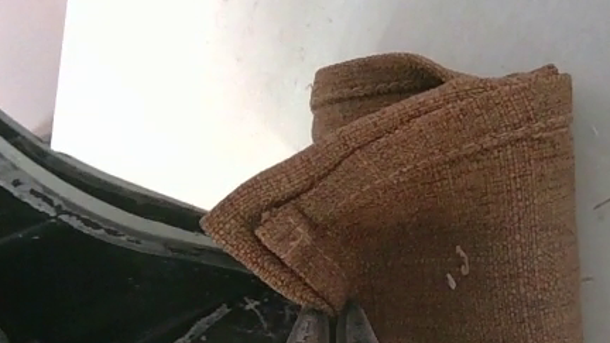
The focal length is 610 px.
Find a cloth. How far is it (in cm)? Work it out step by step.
Position in the image: (413, 220)
Opposite edges: (232, 255), (577, 247)
Apparent size = √((577 - 232)² + (255 - 247)²) = 345 px
True size ≈ 7.2 cm
Distance = focal length · true size / apparent size = 610 · 7.2 / 345 = 12.7 cm
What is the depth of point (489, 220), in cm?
12.5
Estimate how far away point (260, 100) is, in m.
0.23
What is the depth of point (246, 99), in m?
0.23
